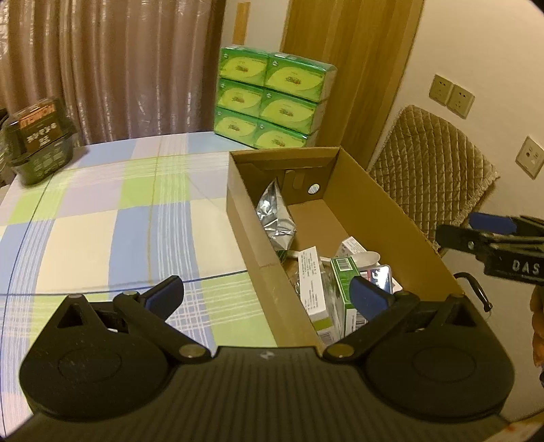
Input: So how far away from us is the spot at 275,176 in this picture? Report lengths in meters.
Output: Depth: 0.432 m.
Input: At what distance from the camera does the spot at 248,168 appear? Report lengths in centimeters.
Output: Maybe 40.2 cm.
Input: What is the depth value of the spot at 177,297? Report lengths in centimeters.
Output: Its depth is about 12.3 cm.
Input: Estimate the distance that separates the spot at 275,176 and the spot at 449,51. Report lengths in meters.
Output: I'd say 0.766 m.
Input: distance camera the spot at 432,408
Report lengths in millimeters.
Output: It's 35 mm away.
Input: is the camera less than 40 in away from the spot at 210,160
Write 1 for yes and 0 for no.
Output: 1
